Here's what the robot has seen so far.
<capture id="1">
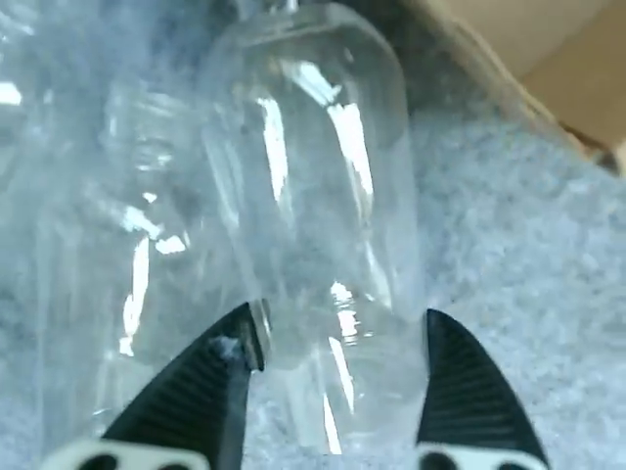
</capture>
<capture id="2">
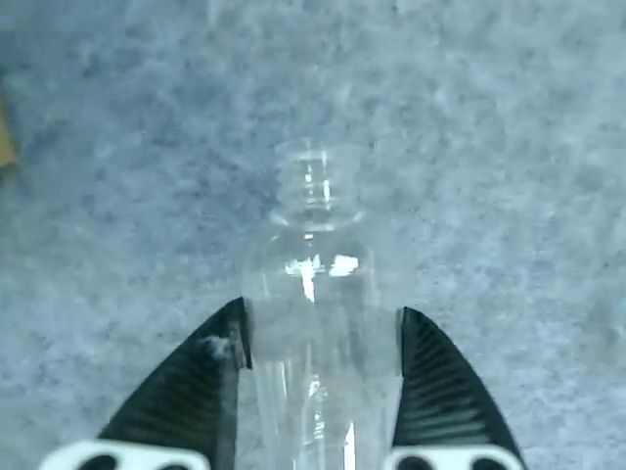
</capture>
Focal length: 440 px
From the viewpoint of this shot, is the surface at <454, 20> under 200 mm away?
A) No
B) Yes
B) Yes
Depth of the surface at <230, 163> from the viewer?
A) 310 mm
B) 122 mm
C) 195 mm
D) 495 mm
B) 122 mm
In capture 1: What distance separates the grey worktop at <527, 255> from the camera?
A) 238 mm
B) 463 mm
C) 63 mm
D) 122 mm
D) 122 mm
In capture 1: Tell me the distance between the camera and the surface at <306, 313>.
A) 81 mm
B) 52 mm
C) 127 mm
C) 127 mm
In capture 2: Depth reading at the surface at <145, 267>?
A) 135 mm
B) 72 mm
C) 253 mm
A) 135 mm
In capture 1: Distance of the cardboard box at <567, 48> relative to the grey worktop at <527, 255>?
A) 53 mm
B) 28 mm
A) 53 mm
